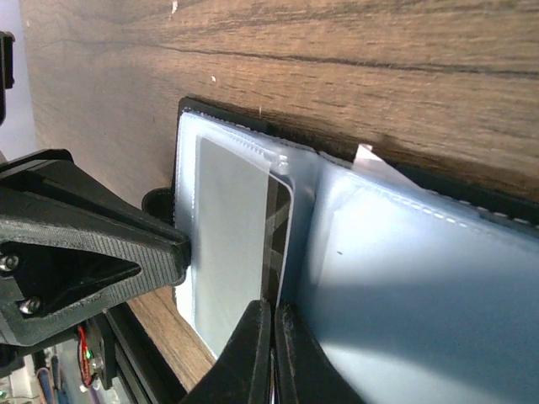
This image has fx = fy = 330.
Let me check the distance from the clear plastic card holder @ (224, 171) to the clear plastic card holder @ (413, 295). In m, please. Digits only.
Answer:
0.067
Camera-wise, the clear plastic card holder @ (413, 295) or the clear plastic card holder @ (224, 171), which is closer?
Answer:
clear plastic card holder @ (413, 295)
